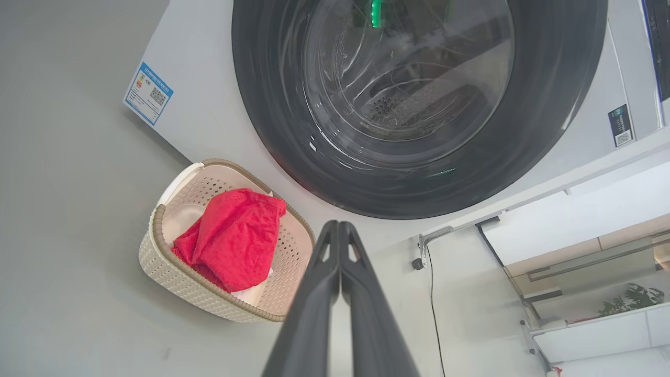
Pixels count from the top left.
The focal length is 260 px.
How far is pixel (326, 13) from me, looking through this camera?
A: 0.363 metres B: 1.493 metres C: 0.737 metres
A
0.3 metres — is pixel (208, 244) closer than that to the camera?
A: No B: Yes
A
Do you think pixel (55, 268) or pixel (195, 339) is closer to the camera?
A: pixel (195, 339) B: pixel (55, 268)
B
Compute the norm of the vector from pixel (208, 244) to pixel (326, 13).
A: 0.250 metres B: 0.154 metres C: 0.407 metres D: 0.094 metres
C
What's the camera depth reading for pixel (199, 266)?
A: 0.431 metres B: 0.862 metres
A
how far away is pixel (195, 339) from pixel (199, 266)
A: 0.043 metres B: 0.076 metres C: 0.135 metres
C
Tell me the distance from the camera to pixel (358, 135).
A: 0.774 metres B: 0.462 metres
B
What's the camera depth reading for pixel (170, 118)?
A: 0.927 metres B: 0.489 metres
B
